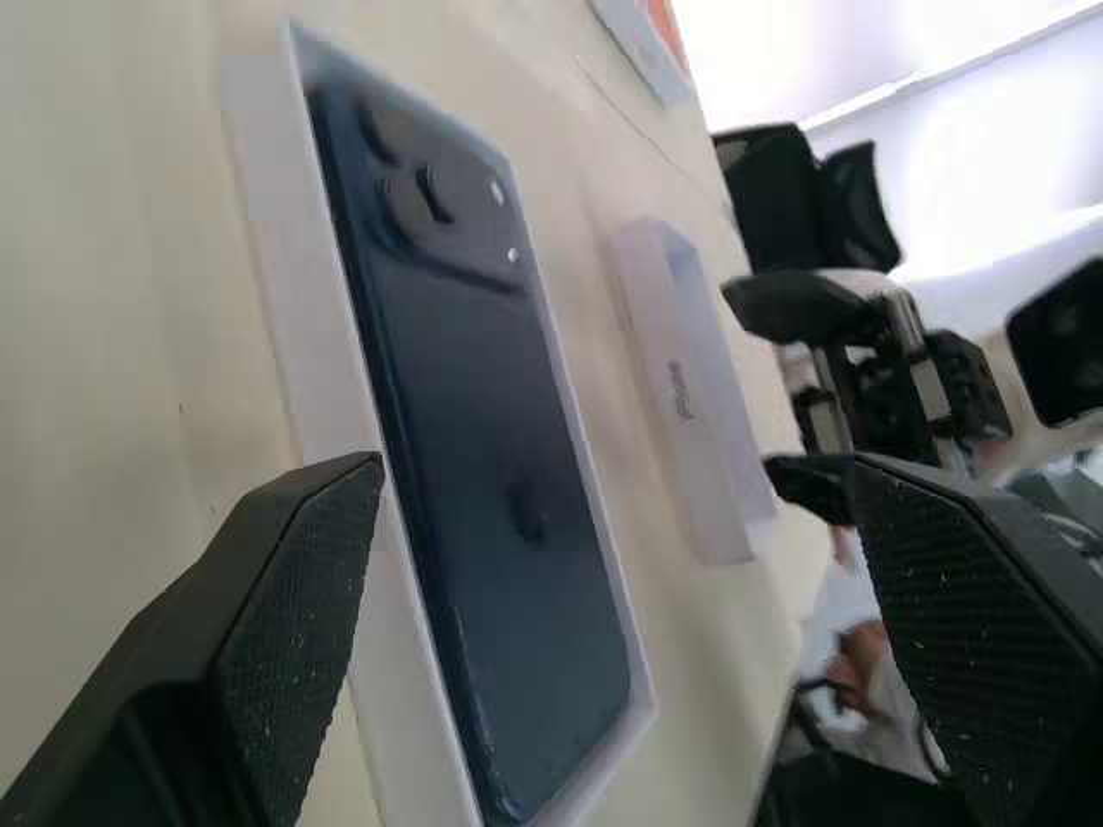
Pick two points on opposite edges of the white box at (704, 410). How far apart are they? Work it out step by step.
Real size ≈ 18.7 cm
Edge pixels: (648, 218), (749, 560)
Size in the image = sqrt((749 - 648)^2 + (560 - 218)^2) = 357 px
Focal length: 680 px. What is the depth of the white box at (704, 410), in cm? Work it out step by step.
Distance from the camera = focal length * real size / size in the image = 680 * 18.7 / 357 = 35.6 cm
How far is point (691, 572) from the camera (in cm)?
32.2
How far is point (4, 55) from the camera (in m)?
0.104
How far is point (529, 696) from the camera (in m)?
0.145
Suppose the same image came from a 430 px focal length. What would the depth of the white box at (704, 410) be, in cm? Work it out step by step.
Distance from the camera = focal length * real size / size in the image = 430 * 18.7 / 357 = 22.5 cm
